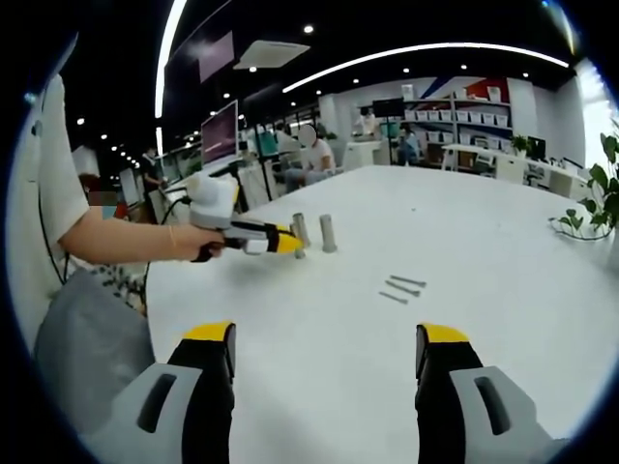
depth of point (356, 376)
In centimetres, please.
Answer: 16
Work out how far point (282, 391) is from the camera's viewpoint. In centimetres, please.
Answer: 15
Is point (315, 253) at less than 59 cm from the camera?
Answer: yes
